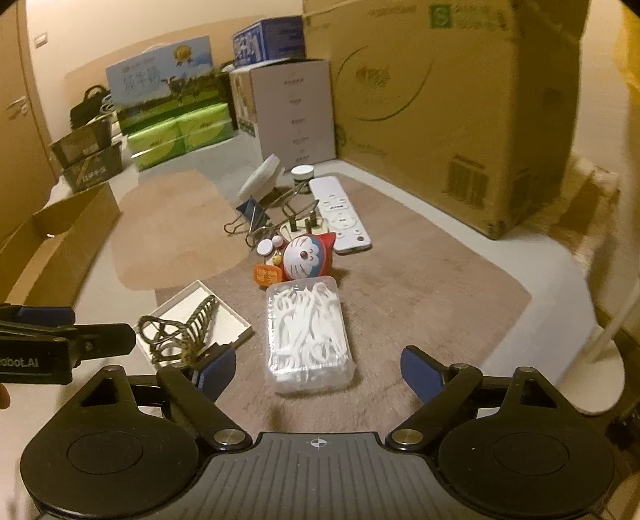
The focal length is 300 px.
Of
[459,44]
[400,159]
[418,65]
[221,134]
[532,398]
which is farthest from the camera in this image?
[221,134]

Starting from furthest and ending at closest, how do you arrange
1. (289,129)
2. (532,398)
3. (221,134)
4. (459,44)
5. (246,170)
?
(221,134) > (246,170) > (289,129) > (459,44) > (532,398)

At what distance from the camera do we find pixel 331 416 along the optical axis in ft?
0.58

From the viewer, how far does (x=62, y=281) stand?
263mm

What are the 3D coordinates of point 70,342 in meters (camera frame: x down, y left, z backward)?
(0.040, 0.129, -0.112)

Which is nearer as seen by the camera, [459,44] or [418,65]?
[459,44]

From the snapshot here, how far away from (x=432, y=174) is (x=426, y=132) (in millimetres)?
54

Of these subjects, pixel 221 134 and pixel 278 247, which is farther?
pixel 221 134

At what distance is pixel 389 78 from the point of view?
325 mm

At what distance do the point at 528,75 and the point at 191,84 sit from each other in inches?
28.55

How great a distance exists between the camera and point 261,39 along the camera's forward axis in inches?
17.94

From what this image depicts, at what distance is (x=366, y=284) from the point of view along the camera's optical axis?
269 millimetres

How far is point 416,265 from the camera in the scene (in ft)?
0.93

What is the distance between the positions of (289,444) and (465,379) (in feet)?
0.19

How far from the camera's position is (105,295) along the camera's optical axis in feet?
0.94

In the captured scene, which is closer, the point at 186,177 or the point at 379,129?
the point at 379,129

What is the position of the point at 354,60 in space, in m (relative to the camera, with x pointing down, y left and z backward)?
(-0.285, -0.049, -0.362)

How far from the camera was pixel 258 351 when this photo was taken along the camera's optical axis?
223 mm

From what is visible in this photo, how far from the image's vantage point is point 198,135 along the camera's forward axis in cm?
65.8

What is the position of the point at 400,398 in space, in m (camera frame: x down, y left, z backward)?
(0.091, -0.053, -0.181)

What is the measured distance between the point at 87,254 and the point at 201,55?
571mm

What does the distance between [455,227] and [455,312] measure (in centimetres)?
13.2

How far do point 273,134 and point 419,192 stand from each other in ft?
0.78
